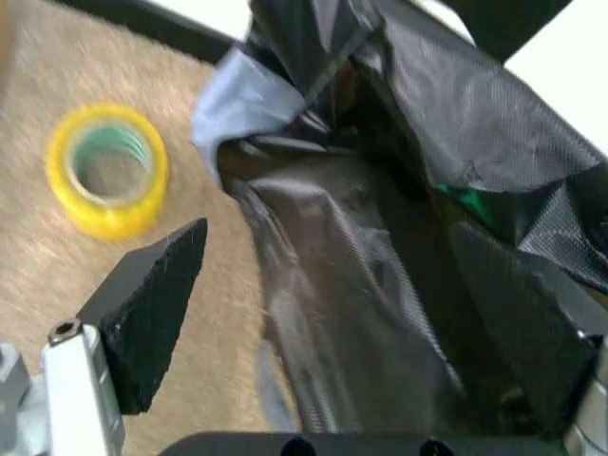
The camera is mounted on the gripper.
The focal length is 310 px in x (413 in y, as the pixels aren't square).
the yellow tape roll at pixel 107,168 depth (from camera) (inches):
15.5
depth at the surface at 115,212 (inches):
13.7
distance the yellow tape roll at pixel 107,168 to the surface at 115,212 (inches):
2.9
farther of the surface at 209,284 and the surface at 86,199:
surface at 209,284
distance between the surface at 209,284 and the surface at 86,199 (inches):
6.1
